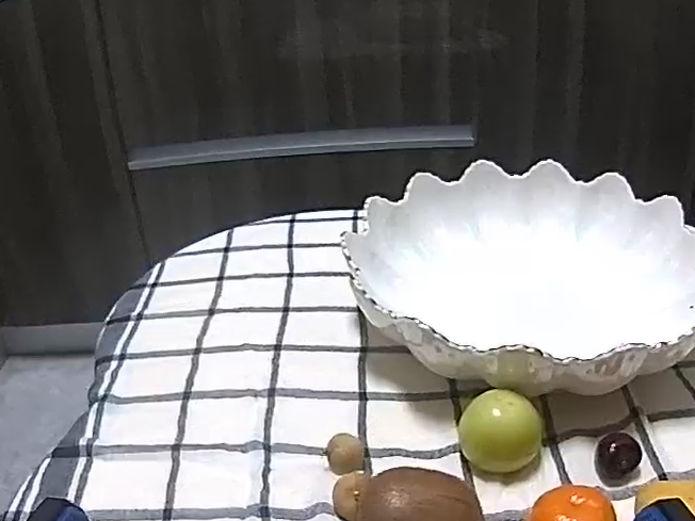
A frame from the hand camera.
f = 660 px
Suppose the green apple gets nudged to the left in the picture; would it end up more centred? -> yes
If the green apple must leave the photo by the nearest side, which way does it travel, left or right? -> right
